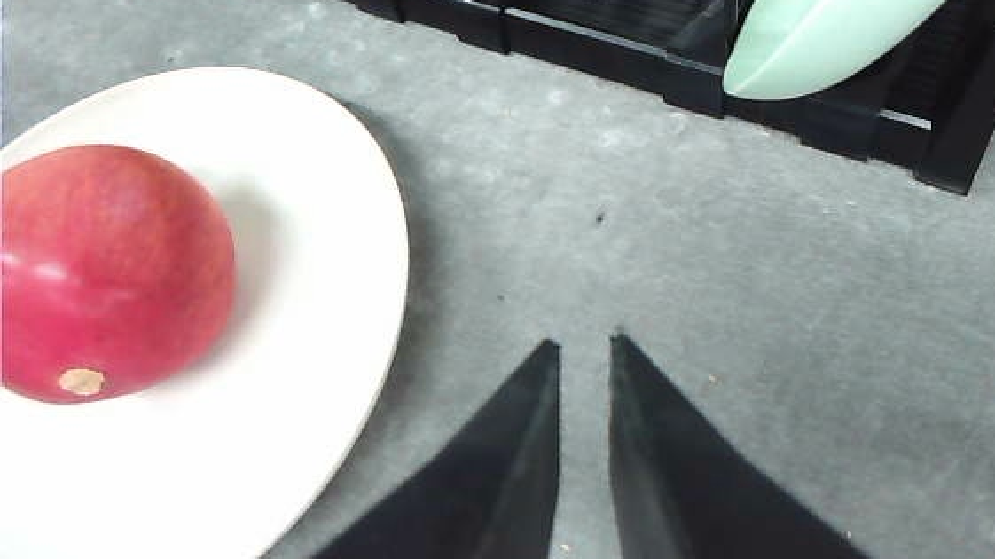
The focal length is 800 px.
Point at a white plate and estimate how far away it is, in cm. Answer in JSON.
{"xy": [167, 485], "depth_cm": 25.4}
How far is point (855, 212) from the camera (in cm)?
26.2
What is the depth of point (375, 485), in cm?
24.5
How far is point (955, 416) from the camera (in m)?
0.225
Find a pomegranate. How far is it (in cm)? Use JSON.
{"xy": [116, 256], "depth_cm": 21.8}
